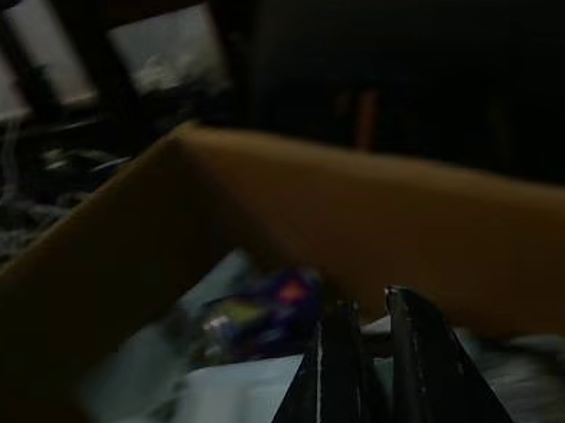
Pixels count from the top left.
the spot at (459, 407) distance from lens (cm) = 7
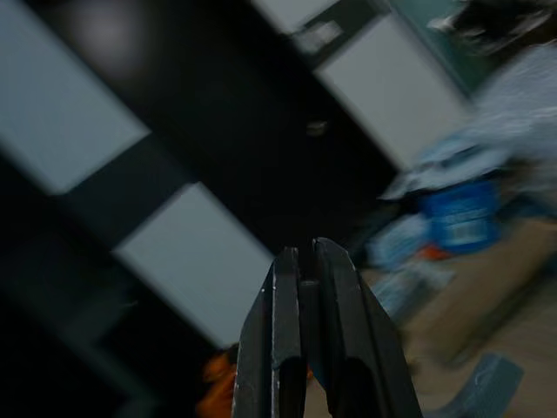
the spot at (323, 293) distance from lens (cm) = 9
